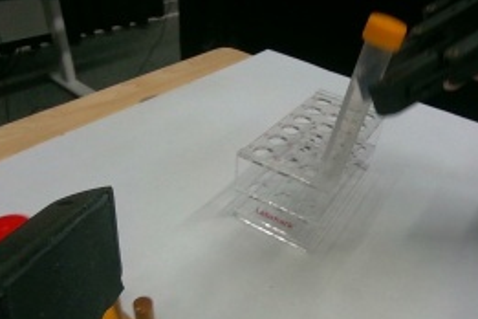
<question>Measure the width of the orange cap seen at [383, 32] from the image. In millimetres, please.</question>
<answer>Approximately 21mm.</answer>
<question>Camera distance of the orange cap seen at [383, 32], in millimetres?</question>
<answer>Depth: 204mm.</answer>
